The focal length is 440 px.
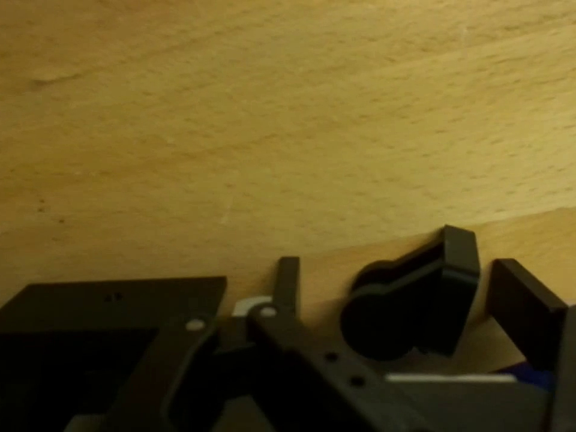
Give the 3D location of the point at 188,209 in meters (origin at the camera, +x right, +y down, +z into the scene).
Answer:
(-0.035, -0.002, 0.158)

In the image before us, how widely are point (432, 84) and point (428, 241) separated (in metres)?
0.06

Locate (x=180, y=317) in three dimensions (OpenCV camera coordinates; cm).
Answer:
(-2.8, 2.6, 11.6)

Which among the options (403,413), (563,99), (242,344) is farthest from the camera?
(563,99)

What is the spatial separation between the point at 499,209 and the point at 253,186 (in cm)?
8.6

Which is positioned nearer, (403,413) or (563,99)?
(403,413)

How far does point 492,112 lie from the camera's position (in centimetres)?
13.8

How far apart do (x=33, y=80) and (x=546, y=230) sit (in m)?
0.18

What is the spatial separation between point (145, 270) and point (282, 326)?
0.254 feet

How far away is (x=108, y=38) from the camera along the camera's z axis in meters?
0.14

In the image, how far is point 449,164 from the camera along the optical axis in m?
0.14

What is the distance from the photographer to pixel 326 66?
137mm

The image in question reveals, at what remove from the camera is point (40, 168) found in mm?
157

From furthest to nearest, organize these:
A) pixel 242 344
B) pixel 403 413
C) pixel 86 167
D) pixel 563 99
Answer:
pixel 86 167
pixel 563 99
pixel 242 344
pixel 403 413

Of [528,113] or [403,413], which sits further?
[528,113]

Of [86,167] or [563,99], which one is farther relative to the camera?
[86,167]

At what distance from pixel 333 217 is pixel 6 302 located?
0.433 ft

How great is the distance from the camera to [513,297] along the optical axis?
0.14 metres

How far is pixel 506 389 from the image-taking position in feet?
0.29

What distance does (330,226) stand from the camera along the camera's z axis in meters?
0.16

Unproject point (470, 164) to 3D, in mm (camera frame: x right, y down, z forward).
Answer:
(61, -17, 144)

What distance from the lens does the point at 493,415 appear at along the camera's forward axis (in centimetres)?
8.3

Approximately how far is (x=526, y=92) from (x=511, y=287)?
0.207 feet
